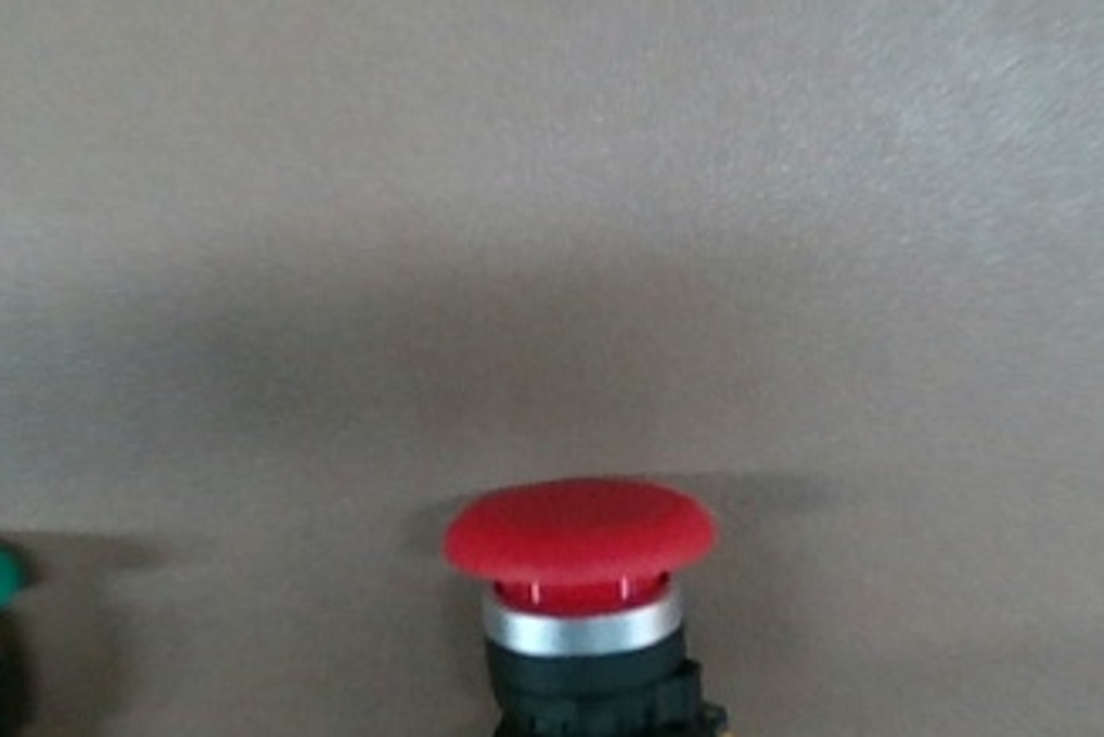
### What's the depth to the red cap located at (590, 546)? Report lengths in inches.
It's roughly 7.1 in from the lens.

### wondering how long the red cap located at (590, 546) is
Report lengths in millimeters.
Somewhere around 37 mm.

